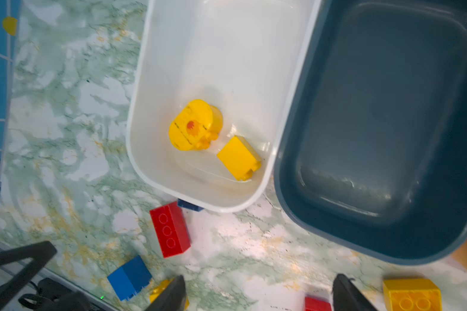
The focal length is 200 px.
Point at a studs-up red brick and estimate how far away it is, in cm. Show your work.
Location: (168, 219)
Edge pixels: (163, 205), (178, 253)
Apparent size = sqrt((178 - 163)**2 + (253 - 205)**2) = 50 px
Physical size ~ 6.3 cm
Distance = focal length * physical size / apparent size = 200 * 6.3 / 50 = 25.2 cm
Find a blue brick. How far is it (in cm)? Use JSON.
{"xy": [130, 278], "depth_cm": 27.9}
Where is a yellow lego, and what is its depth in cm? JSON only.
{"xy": [412, 297], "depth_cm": 21.2}
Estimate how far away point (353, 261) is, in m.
0.243
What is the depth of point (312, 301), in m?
0.249
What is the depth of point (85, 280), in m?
0.335
